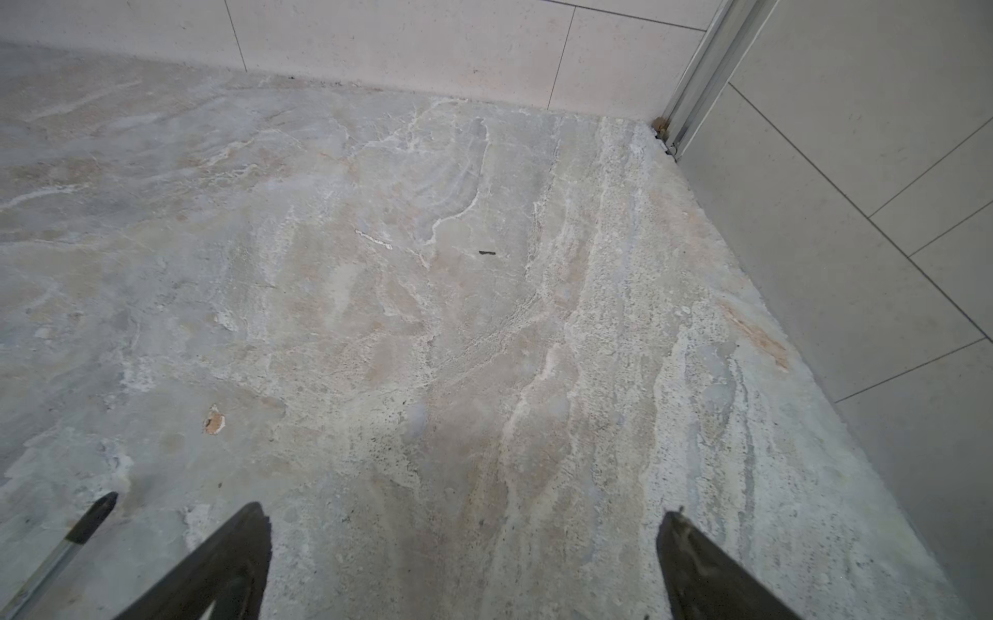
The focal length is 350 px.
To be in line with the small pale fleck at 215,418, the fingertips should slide 12 centimetres left.
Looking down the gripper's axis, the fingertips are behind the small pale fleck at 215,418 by 6 centimetres.
